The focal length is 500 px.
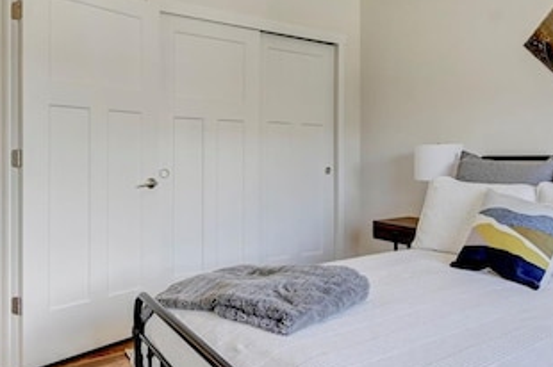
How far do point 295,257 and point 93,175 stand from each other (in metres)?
1.71

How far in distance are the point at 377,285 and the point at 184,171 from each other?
194cm

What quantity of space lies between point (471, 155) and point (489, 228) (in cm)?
100

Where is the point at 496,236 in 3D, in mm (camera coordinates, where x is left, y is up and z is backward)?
(-851, -202, -1848)

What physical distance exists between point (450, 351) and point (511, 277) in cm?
76

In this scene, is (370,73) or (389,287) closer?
(389,287)

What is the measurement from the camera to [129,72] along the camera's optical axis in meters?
2.98

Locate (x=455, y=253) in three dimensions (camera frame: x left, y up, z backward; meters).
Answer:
(-0.85, -0.33, -2.29)

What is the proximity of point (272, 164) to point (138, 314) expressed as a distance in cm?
208

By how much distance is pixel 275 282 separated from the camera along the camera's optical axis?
161cm

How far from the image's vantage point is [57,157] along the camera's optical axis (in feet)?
8.83

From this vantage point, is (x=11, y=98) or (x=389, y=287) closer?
(x=389, y=287)

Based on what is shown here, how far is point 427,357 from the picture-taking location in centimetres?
112

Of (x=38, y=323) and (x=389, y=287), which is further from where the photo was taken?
(x=38, y=323)

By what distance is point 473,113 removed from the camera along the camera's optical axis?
10.0ft

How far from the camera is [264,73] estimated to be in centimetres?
374

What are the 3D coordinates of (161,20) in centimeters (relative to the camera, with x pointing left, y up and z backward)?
(72, 104, -324)

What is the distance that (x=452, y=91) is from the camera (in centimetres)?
320

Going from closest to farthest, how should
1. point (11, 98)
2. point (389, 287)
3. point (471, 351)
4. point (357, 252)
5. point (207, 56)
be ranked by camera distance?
point (471, 351), point (389, 287), point (11, 98), point (207, 56), point (357, 252)

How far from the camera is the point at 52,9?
2655mm

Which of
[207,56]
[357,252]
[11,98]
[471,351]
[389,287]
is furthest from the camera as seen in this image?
[357,252]

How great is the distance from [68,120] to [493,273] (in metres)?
2.21

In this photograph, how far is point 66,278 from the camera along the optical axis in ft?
9.03
